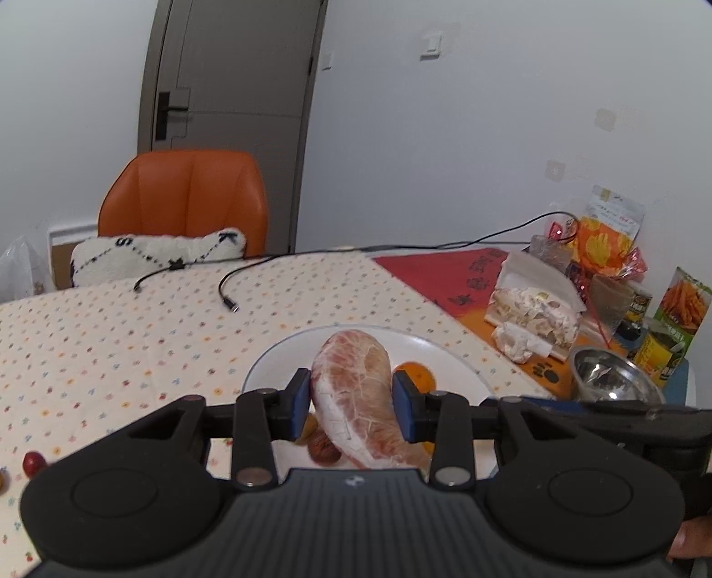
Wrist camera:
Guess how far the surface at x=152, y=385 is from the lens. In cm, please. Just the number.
26.5
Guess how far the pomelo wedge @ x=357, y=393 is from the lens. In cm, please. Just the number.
13.9
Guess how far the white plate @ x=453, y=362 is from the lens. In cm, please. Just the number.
31.3
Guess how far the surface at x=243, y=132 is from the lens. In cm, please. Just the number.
151.9
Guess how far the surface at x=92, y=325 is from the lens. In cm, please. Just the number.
32.0
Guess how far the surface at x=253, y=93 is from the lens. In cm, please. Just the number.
144.7
